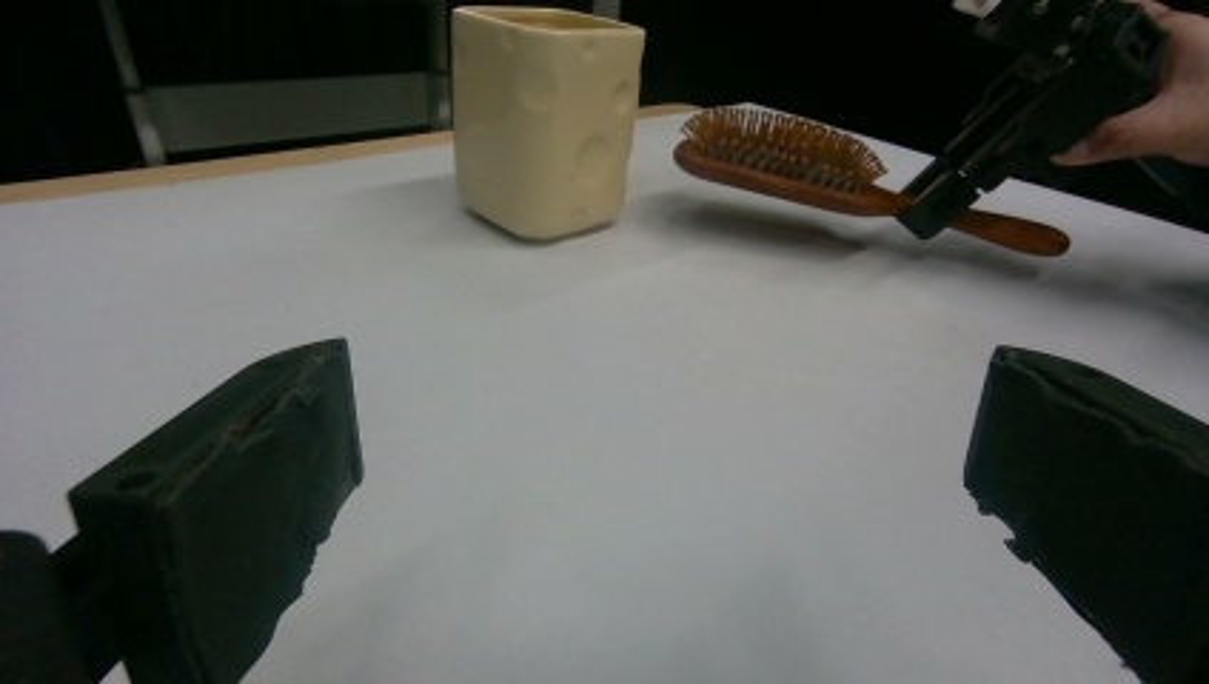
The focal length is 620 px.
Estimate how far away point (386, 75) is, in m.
1.692
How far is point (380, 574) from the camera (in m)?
0.168
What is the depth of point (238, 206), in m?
0.362
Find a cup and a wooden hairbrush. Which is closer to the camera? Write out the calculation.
Cup: pixel (548, 64), depth ≈ 29.6 cm
Wooden hairbrush: pixel (771, 152), depth ≈ 37.4 cm
Depths: 29.6 < 37.4
Closer: cup
